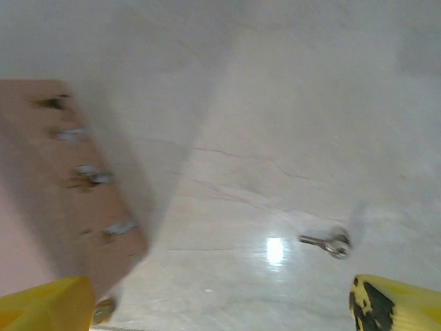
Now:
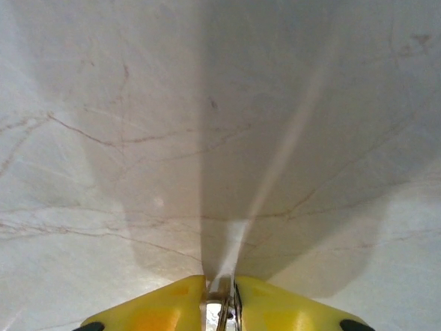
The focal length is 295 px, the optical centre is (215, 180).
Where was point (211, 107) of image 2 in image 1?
[331, 174]
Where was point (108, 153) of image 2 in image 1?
[285, 177]
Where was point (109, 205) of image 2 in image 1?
[273, 197]
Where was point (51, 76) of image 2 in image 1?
[281, 148]
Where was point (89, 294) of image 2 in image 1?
[234, 235]
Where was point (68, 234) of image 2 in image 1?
[246, 203]
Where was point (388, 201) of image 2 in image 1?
[382, 227]
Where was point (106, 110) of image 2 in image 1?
[294, 164]
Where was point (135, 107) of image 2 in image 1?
[305, 166]
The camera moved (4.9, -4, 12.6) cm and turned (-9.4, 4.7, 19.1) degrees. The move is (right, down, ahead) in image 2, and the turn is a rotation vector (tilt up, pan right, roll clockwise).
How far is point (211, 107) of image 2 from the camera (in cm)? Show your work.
Same point in image 1: (331, 174)
Lens distortion: small
With the camera's turn undone = (331, 174) rotated by (9.4, -4.7, -19.1) degrees = (291, 93)
Disparity in x = 291 - 211 = 80 px
Pixels from centre = 291 - 215 = 76 px
Depth = (focal length * move right - pixels from centre * move ahead) / disparity = (295 * 4.9 - 76 * 12.6) / 80 = (1445.5 - 957.6) / 80 = 487.9 / 80 = 6.1 cm
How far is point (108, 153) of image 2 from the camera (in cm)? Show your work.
Same point in image 1: (285, 177)
Lens distortion: small
With the camera's turn undone = (285, 177) rotated by (9.4, -4.7, -19.1) degrees = (249, 110)
Disparity in x = 249 - 108 = 141 px
Pixels from centre = 249 - 215 = 34 px
Depth = (focal length * move right - pixels from centre * move ahead) / disparity = (295 * 4.9 - 34 * 12.6) / 141 = (1445.5 - 428.4) / 141 = 1017.1 / 141 = 7.2 cm
